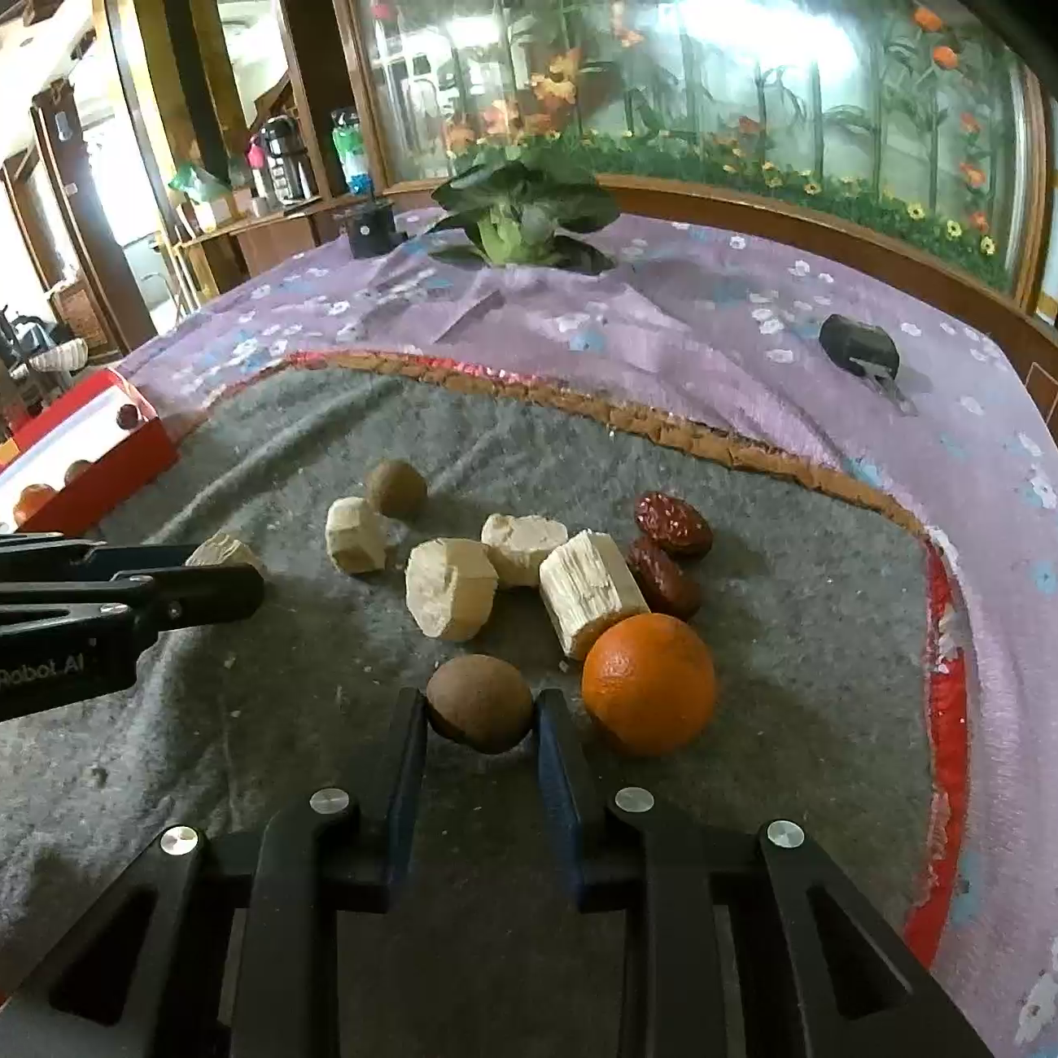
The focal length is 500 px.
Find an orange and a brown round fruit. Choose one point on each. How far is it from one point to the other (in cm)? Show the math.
Orange: at (649, 674), depth ≈ 10.8 cm
Brown round fruit: at (481, 703), depth ≈ 11.2 cm
Difference across the image ≈ 3.9 cm
Depth difference = 11.2 - 10.8 = 0.4 cm
Distance = √(difference across the image² + depth difference²) = √(3.9² + 0.4²) = 3.9 cm
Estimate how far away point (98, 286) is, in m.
2.379
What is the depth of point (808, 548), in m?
0.152
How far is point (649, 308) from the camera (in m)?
0.266
